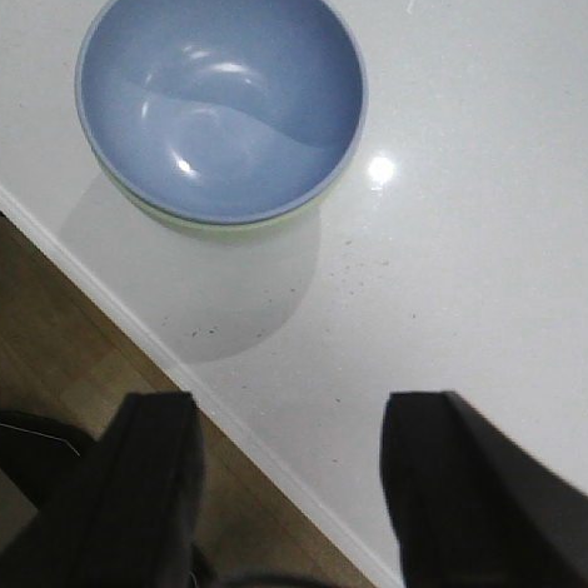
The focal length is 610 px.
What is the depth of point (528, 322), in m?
0.333
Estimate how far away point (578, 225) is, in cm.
35.6
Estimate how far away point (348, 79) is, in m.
0.308
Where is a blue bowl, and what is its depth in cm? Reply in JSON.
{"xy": [222, 94], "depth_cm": 34.9}
